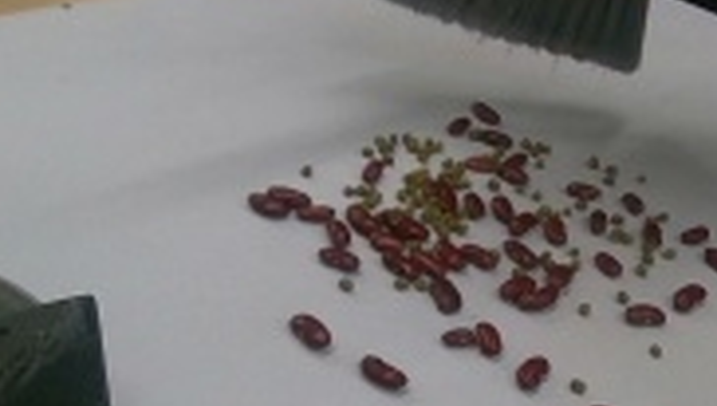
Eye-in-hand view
Query: please estimate depth for pixel x=403, y=348
Tell me briefly.
Result: Close to 26.7 cm.
Query: How far is pixel x=443, y=128 from where the picture was taken? Tell me briefly.
Result: 40.5 cm, roughly.
Query: For pixel x=510, y=112 and pixel x=549, y=317, whose distance to the camera is larger? Tell me briefly.
Result: Pixel x=510, y=112 lies farther out.
Query: how far away is pixel x=45, y=199 from the camera in this shot
Tell me briefly.
Result: I'd say 31.4 cm.
